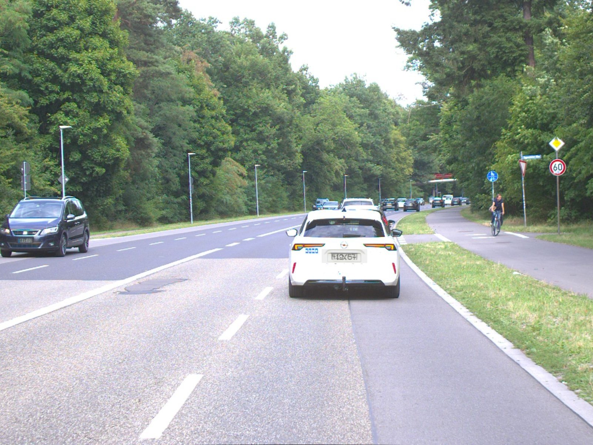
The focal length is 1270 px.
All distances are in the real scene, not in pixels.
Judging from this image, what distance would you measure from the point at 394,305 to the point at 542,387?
8.29 meters

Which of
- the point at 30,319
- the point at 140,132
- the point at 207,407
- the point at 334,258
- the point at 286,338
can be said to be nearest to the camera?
the point at 207,407

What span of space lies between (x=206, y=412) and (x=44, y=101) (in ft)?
192

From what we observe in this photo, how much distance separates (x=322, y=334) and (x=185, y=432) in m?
6.42

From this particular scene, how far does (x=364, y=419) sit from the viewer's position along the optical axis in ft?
29.4

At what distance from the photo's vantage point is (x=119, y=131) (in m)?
71.8

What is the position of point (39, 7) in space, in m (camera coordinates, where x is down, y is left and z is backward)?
(-11.04, 13.29, -65.61)

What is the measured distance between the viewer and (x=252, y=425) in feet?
28.5

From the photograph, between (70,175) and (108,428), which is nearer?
(108,428)

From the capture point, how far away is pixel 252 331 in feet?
49.2

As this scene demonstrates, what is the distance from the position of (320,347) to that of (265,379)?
2.41 meters

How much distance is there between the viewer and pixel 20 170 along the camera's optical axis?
61.3 metres

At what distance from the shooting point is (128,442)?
26.2ft

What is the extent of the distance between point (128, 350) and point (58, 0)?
56.8 m

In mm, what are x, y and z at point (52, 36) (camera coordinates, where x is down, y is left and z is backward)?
(-9826, 12963, -67304)

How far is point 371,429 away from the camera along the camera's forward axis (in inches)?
340

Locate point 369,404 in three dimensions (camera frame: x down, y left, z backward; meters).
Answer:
(1.37, -0.55, -9.62)

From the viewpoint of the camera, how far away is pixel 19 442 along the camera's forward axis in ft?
26.3

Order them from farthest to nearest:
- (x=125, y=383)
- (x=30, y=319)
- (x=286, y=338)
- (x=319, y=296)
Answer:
(x=319, y=296)
(x=30, y=319)
(x=286, y=338)
(x=125, y=383)

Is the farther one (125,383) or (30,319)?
(30,319)

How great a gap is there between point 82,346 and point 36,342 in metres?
0.77

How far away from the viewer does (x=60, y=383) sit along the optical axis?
10.6m

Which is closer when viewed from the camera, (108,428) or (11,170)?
(108,428)
